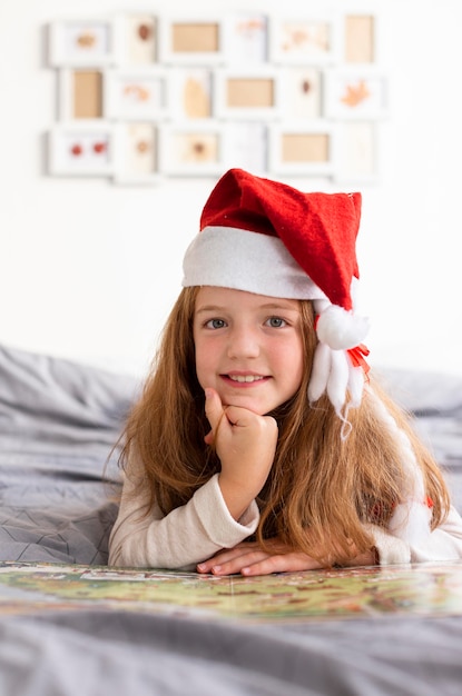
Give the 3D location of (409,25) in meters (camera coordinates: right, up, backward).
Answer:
(0.60, 1.08, -2.85)

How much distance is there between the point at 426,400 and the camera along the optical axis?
2029 mm

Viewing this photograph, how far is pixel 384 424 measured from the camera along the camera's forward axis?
1.10 metres

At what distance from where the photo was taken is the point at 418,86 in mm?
2875

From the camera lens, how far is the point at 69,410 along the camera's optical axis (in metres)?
1.91

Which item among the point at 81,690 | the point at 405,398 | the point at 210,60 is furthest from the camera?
the point at 210,60

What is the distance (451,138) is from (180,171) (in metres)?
0.92

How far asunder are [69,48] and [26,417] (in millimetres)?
1454

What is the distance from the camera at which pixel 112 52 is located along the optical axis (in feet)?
9.19

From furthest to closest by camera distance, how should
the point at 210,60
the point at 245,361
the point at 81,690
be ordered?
1. the point at 210,60
2. the point at 245,361
3. the point at 81,690

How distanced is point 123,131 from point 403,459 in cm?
202

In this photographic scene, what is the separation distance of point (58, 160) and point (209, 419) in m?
1.99

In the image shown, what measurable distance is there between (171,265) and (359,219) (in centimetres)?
180

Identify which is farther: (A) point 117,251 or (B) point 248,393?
(A) point 117,251

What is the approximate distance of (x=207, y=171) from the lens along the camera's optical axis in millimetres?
2816

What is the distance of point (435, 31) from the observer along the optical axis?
2861 millimetres

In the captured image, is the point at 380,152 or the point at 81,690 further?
the point at 380,152

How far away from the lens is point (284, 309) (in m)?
1.01

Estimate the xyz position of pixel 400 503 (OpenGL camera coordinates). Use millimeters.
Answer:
(210, -193, -1061)

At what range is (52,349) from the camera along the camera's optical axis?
285cm

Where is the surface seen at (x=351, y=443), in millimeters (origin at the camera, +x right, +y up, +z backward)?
(151, -119, -1069)

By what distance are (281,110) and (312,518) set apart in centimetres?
206

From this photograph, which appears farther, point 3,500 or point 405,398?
point 405,398
